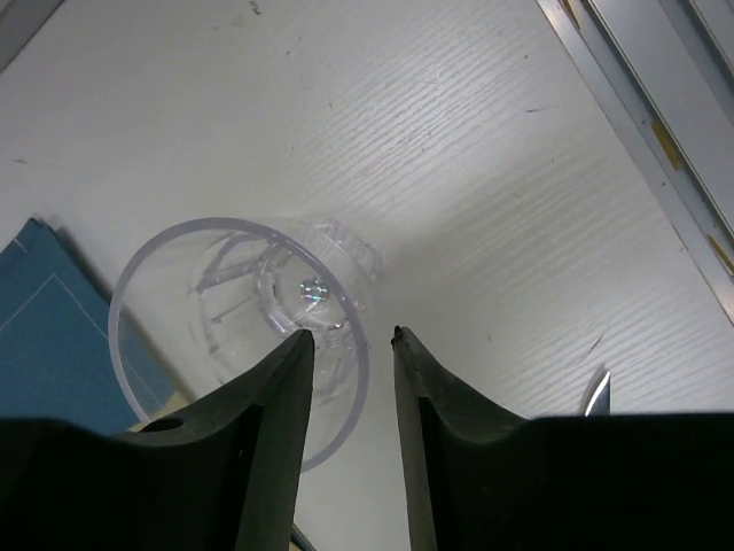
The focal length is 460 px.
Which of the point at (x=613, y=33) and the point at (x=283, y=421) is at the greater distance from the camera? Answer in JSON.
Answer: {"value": "point at (x=613, y=33)"}
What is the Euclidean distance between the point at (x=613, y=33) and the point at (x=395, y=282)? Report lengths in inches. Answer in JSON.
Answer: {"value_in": 5.4}
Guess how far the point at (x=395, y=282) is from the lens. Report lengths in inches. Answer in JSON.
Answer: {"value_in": 8.5}
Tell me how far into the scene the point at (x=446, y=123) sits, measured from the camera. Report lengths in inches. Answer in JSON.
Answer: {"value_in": 7.8}
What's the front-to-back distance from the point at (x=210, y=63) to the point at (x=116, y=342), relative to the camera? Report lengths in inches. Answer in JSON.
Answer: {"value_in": 1.3}
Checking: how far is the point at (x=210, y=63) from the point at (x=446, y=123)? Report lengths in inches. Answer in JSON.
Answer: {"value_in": 4.5}
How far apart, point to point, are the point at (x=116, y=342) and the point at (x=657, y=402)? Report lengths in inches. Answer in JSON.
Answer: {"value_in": 10.8}
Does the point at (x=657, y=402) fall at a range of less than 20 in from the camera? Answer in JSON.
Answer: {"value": true}
